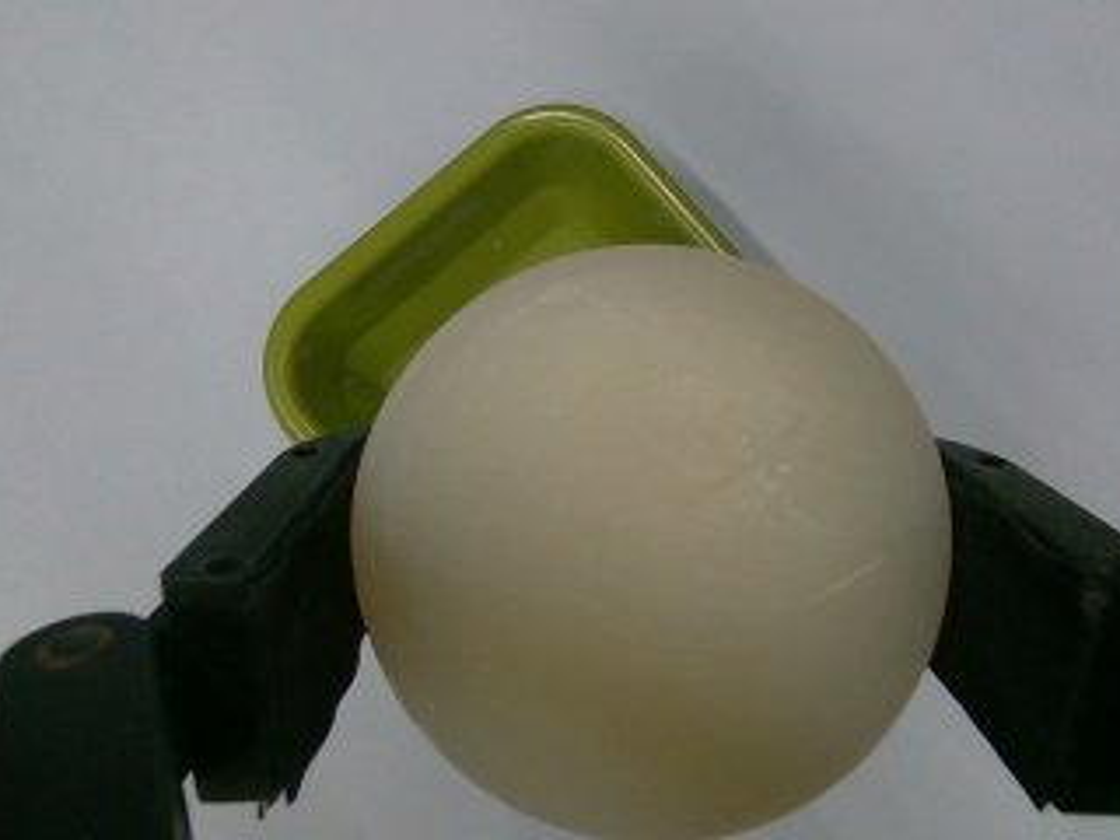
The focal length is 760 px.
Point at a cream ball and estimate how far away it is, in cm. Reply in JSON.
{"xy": [656, 523], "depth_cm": 7.4}
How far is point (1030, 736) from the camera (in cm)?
7.3
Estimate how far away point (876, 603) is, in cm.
7.6
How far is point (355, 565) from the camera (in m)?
0.09
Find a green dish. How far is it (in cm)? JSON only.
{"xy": [558, 187], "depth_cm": 16.9}
